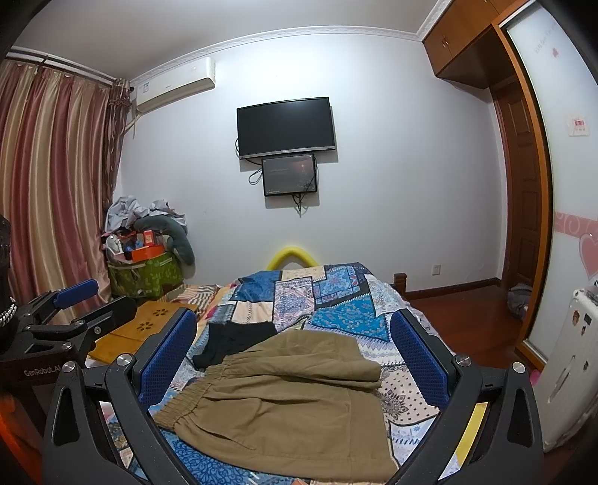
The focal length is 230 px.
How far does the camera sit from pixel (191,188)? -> roughly 1792 millimetres
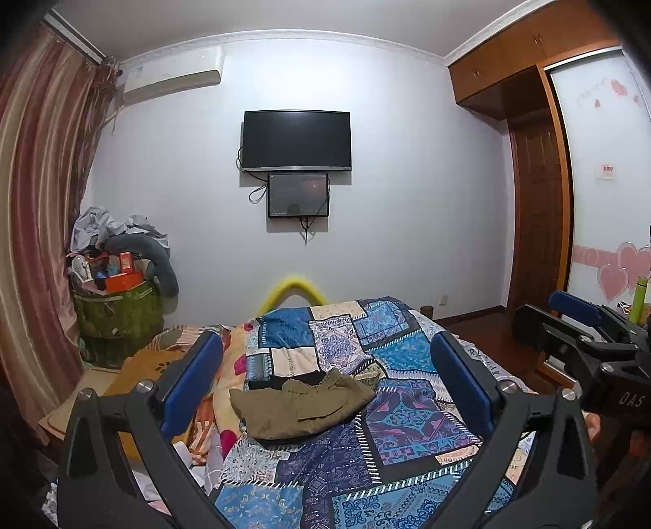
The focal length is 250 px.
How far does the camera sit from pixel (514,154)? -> roughly 1787 millimetres
